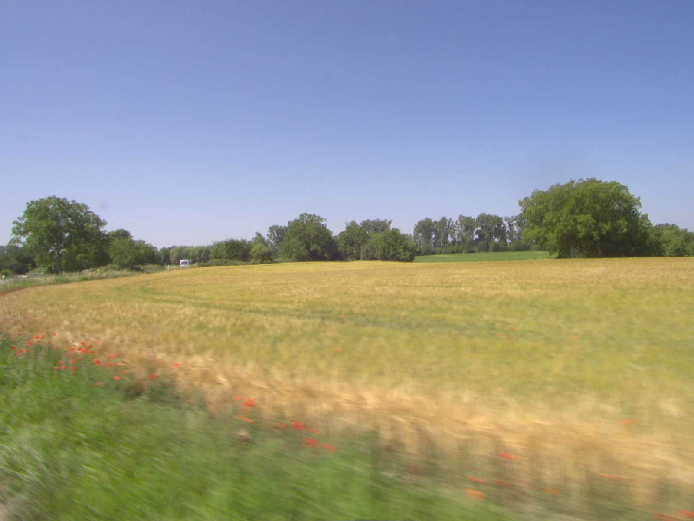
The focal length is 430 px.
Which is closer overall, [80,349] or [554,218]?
[80,349]

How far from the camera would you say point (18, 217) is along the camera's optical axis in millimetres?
63672

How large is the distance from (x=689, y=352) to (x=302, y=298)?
12772 millimetres

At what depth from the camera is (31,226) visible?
6095 centimetres

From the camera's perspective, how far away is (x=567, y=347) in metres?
7.54

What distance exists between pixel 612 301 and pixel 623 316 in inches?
119

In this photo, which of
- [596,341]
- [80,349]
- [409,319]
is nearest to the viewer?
[80,349]

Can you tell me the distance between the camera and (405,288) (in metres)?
19.2

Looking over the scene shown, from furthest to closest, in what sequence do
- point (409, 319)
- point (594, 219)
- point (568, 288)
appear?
point (594, 219) > point (568, 288) > point (409, 319)

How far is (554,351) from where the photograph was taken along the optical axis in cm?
701

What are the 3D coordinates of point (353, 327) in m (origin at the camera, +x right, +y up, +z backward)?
(0.18, -1.56, -10.34)

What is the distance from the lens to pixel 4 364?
7011mm

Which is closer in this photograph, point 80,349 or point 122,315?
point 80,349

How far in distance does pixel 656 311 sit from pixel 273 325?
10.5 meters

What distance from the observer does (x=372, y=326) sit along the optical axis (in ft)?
35.6

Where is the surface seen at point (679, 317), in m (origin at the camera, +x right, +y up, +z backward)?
(7.99, -1.32, -9.84)

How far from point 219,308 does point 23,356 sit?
7787 mm

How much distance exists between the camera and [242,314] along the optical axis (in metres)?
12.8

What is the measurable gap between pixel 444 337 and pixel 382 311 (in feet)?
12.1

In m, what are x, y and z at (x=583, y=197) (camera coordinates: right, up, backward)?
(43.91, 11.25, -77.28)

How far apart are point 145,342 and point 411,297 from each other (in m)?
10.3

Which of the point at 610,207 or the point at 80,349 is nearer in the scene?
the point at 80,349

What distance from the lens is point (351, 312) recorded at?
41.7 feet
